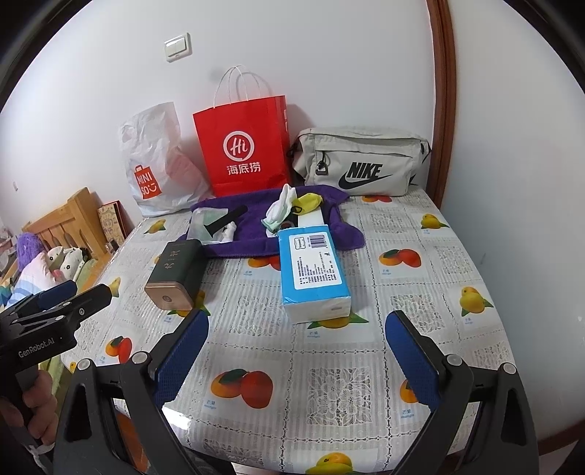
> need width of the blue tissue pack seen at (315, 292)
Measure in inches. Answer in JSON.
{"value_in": 3.4}
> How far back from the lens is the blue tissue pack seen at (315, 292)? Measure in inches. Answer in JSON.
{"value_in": 11.4}
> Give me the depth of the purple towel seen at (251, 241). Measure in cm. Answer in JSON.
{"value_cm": 41.3}
